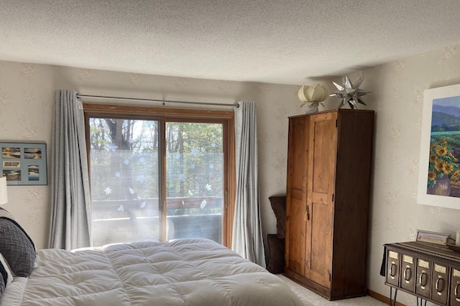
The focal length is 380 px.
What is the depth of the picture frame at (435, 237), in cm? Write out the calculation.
Endpoints: (416, 233), (450, 238)
True span: about 31.6 cm
Span in pixels = sqrt((450 - 416)^2 + (238 - 233)^2) = 34 px
Distance = focal length * true span / span in pixels = 380 * 31.6 / 34 = 353.2 cm
